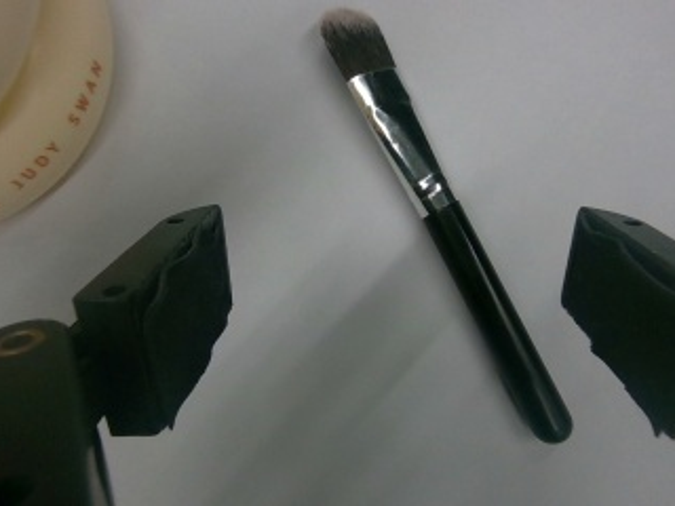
Depth to the surface at (53, 161), please. 11.8 cm.
how far the surface at (22, 79) from the surface at (127, 178) They're about 3.9 cm apart.
Which sits in front relative to the camera, the surface at (22, 79) or the surface at (68, 308)? The closer one is the surface at (22, 79).
